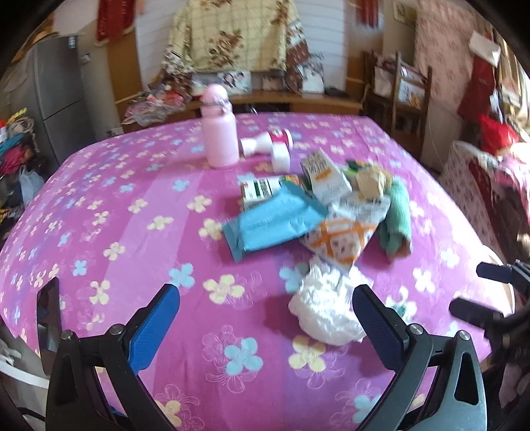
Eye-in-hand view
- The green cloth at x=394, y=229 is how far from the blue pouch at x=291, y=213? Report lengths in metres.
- About 0.134 m.
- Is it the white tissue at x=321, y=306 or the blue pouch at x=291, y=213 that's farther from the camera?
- The blue pouch sits farther back.
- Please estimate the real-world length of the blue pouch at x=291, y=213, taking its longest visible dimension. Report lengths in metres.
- About 0.121 m, I think.
